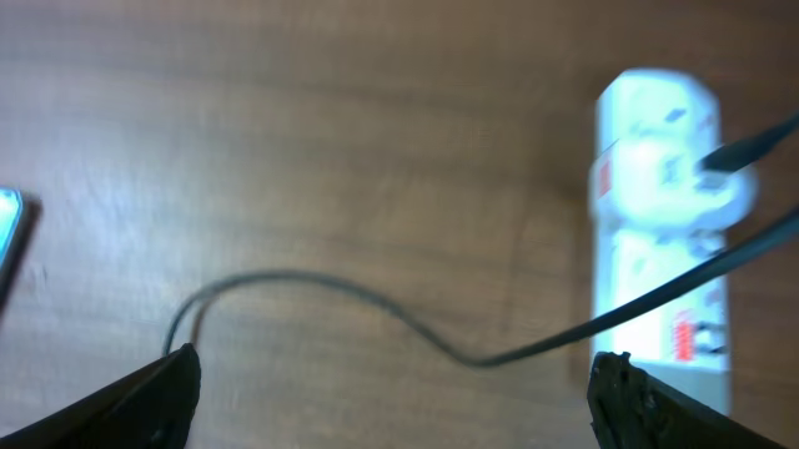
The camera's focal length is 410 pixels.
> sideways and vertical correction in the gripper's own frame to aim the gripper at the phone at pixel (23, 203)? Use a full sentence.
In the end effector's frame, pointing the fingers straight at the phone at pixel (23, 203) calls for a shift of 243 mm left and 25 mm down.
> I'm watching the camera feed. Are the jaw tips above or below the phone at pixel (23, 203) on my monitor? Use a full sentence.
The jaw tips appear below the phone at pixel (23, 203) in the photo.
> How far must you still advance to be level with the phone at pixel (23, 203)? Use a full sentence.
The fingertips would come level with the phone at pixel (23, 203) after a forward move of 168 mm.
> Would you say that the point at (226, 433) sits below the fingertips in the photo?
Yes.
